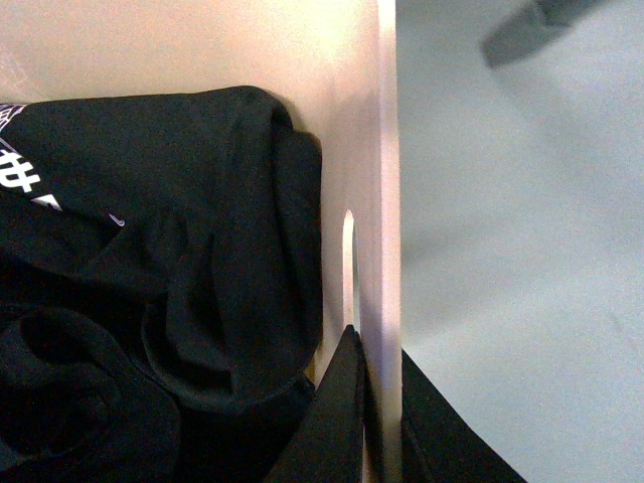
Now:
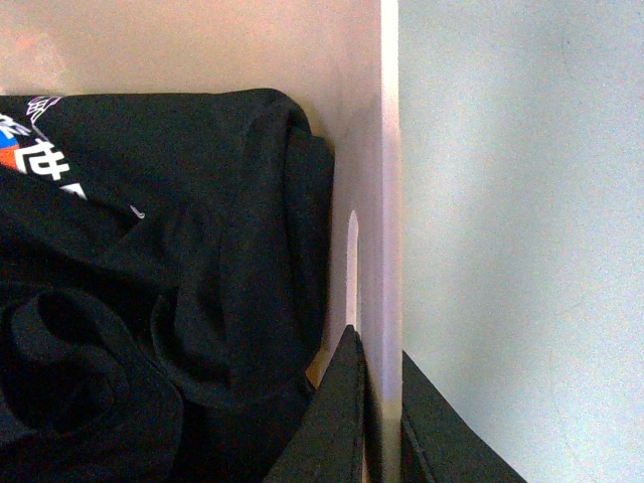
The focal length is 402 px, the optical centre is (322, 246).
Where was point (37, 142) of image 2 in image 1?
[3, 153]
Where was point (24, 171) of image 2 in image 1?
out of view
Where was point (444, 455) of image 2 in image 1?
on the gripper
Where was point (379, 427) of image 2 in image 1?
on the gripper
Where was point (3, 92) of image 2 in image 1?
out of view
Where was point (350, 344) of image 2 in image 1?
on the gripper
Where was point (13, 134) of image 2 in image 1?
out of view
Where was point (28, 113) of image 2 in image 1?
out of view
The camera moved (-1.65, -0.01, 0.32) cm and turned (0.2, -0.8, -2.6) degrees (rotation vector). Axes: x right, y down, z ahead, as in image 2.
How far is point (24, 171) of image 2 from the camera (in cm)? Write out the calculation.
Same point in image 1: out of view, so can't triangulate
Depth by eye ≈ 22.8 cm
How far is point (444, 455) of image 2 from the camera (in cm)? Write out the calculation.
Same point in image 1: it moves with the camera, so can't triangulate
Depth by eye ≈ 6.2 cm
